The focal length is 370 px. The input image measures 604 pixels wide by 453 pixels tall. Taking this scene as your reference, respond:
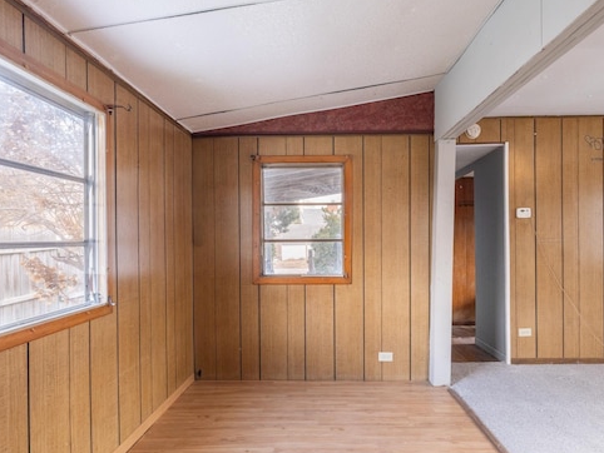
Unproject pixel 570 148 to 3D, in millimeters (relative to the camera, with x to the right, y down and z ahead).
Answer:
(2746, -793, 3772)

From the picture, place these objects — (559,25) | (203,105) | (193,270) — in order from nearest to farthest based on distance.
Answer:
(559,25) → (203,105) → (193,270)

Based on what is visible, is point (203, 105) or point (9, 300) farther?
point (203, 105)

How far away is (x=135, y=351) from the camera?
2.50m

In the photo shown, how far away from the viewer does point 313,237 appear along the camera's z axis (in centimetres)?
353

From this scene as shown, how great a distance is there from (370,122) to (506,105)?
4.38 ft

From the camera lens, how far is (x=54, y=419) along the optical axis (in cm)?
175

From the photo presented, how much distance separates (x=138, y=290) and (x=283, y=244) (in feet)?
4.57

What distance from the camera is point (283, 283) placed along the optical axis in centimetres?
349

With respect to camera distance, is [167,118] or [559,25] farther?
[167,118]

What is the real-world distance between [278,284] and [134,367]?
141cm

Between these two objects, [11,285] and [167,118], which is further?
[167,118]

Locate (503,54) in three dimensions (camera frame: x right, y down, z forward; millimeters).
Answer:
(1102, -937, 2060)

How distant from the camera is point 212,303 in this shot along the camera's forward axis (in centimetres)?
355

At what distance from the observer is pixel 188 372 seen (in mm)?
3429

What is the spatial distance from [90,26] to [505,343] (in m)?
4.23

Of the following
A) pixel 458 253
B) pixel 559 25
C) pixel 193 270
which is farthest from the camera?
pixel 458 253

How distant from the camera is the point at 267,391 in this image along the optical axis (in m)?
3.22

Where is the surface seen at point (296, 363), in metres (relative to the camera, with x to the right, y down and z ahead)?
(-0.05, 1.30, 3.46)

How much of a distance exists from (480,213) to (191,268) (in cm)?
338

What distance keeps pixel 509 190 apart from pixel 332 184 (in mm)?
1869

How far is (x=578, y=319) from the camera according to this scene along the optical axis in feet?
12.0

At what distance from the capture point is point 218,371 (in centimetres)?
351
